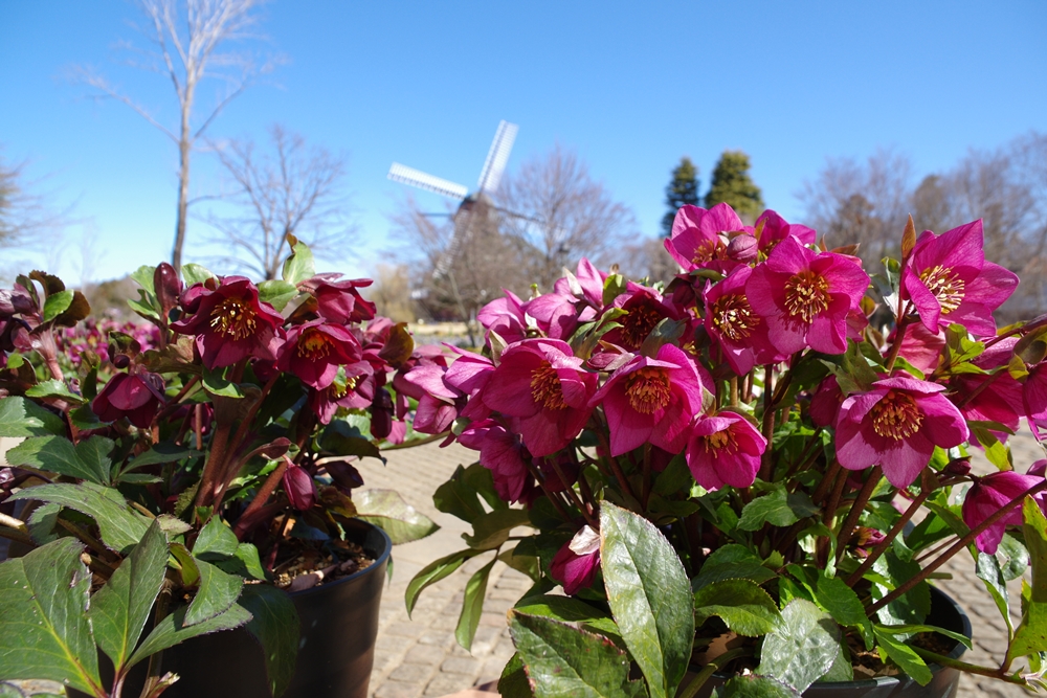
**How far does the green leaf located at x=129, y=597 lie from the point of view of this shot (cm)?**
47.7 centimetres.

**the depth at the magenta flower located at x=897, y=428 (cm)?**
48.6 centimetres.

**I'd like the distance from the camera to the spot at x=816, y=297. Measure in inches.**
19.2 inches.

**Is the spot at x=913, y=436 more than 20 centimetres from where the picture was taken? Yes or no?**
Yes.

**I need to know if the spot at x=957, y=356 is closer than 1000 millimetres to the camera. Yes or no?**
Yes.

